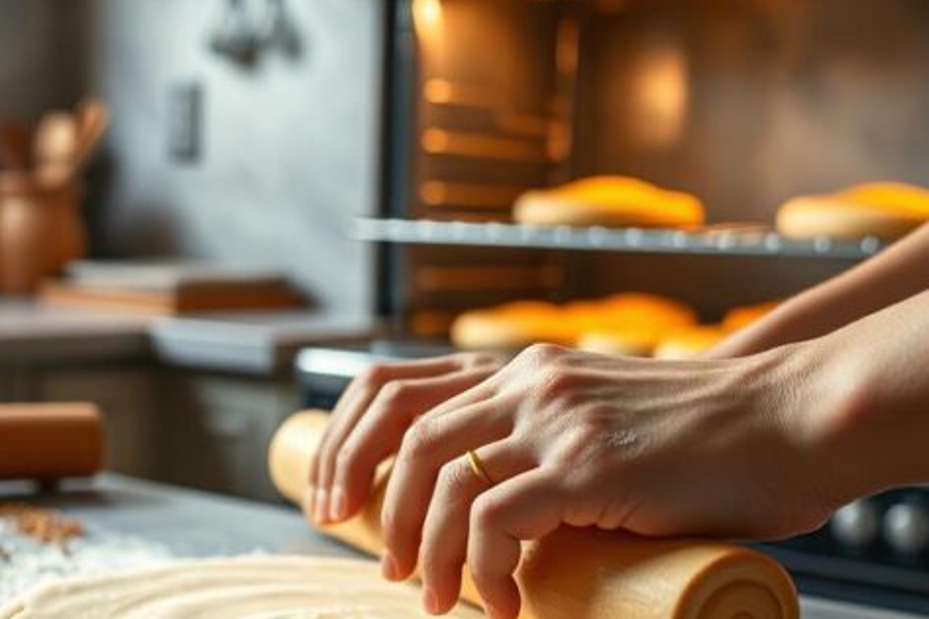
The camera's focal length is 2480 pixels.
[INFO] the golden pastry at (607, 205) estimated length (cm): 15
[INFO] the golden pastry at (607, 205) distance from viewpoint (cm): 203
